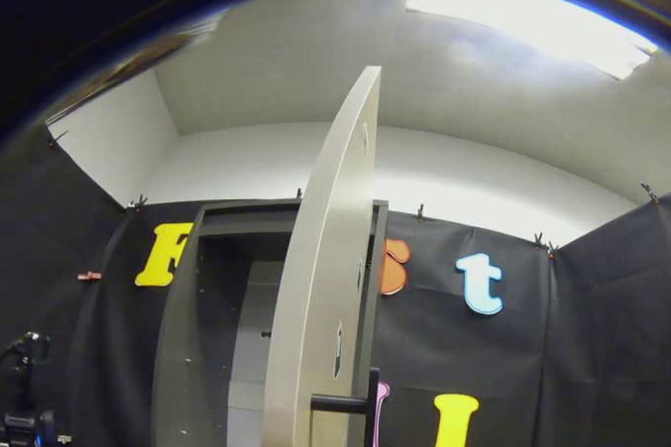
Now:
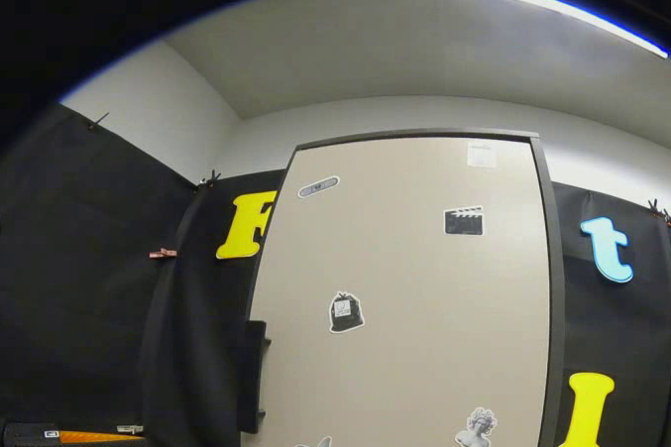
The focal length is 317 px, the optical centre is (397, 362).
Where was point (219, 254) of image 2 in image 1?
[138, 281]
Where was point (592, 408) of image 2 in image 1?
[457, 425]
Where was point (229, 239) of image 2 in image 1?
[147, 267]
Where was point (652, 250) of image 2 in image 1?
[527, 282]
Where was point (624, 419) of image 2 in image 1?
[491, 434]
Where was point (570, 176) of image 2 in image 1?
[459, 213]
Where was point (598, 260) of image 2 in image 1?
[467, 294]
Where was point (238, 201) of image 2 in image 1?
[159, 230]
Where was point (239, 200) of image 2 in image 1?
[160, 229]
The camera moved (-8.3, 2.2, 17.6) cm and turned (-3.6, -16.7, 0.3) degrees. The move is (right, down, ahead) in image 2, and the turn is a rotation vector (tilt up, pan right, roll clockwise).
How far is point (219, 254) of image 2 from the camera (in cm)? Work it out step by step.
Same point in image 1: (138, 281)
Lens distortion: too large to triangulate
Depth by eye ≈ 101.3 cm
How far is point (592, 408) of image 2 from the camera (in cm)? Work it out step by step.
Same point in image 1: (457, 425)
Lens distortion: too large to triangulate
Depth by eye ≈ 89.8 cm
